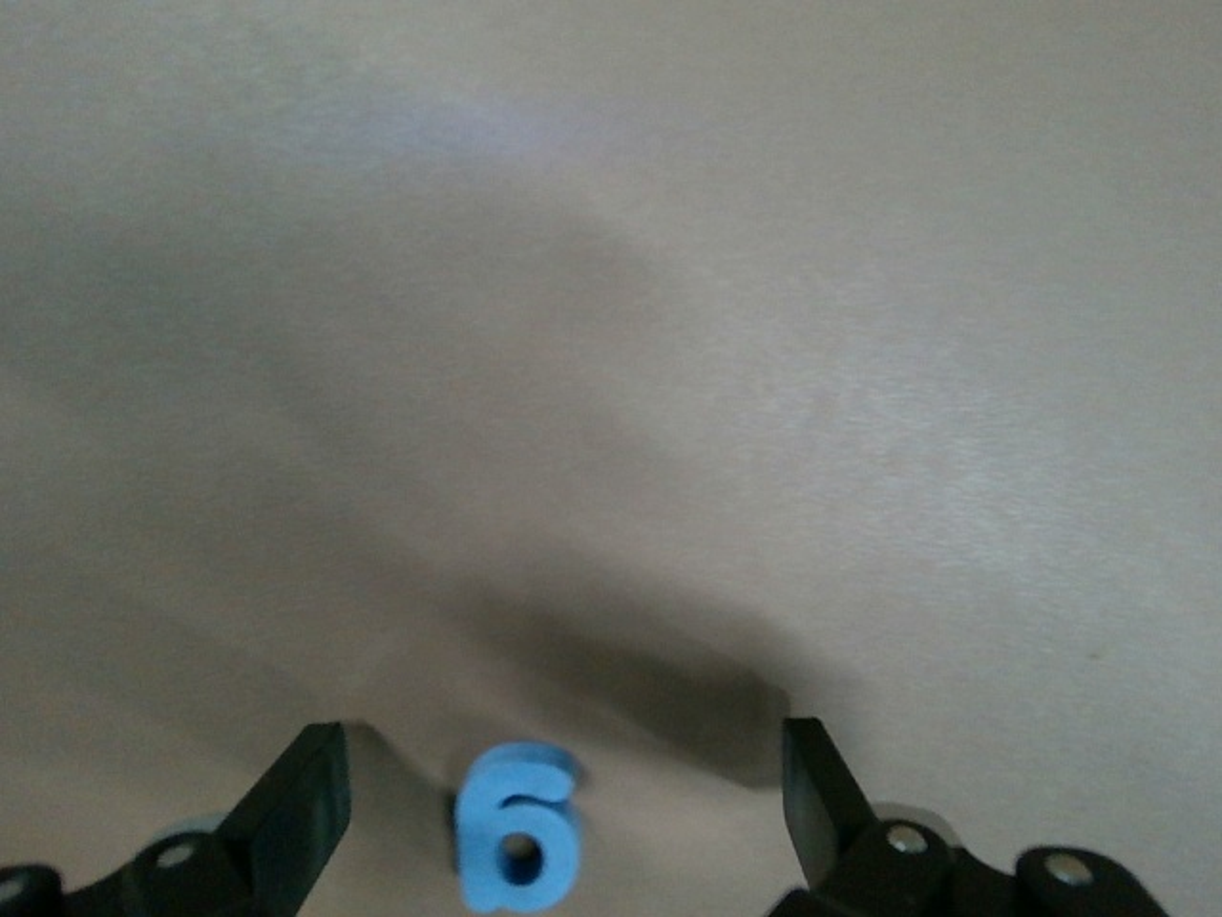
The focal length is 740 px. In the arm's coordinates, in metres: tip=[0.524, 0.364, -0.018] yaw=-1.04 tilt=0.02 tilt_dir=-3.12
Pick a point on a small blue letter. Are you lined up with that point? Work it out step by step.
Small blue letter: pixel (514, 828)
Spot straight below the gripper: (566, 730)
Gap right in the picture ≈ -0.010 m
Gap up in the picture ≈ -0.009 m
Picture right, in the arm's axes = (cos(yaw), sin(yaw)) = (cos(-1.04), sin(-1.04)) = (0.506, -0.862)
Picture up, in the arm's axes = (-sin(yaw), cos(yaw)) = (0.862, 0.506)
Move = gap right × picture right + gap up × picture up = -0.010 × (0.506, -0.862) + (-0.009) × (0.862, 0.506) = (-0.013, 0.004) m
New position = tip + move = (0.524, 0.364) + (-0.013, 0.004) = (0.511, 0.368) m
Distance to move = √((-0.013)² + 0.004²) = 0.014 m
Lined up (within 0.02 m)? 0.014 < 0.02, so yes
